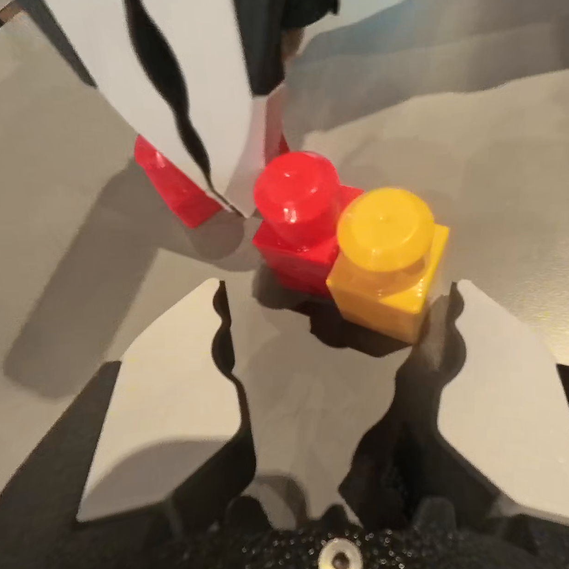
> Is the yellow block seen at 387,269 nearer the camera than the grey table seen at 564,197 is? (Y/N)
Y.
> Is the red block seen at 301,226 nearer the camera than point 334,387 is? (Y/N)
Y.
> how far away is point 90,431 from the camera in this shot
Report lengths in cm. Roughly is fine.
Close to 8 centimetres.
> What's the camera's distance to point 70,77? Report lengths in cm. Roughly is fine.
It's roughly 28 centimetres from the lens.
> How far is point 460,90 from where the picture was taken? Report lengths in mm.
Point 460,90 sits about 181 millimetres away.
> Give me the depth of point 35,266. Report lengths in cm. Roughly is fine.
The camera is 22 centimetres from point 35,266.
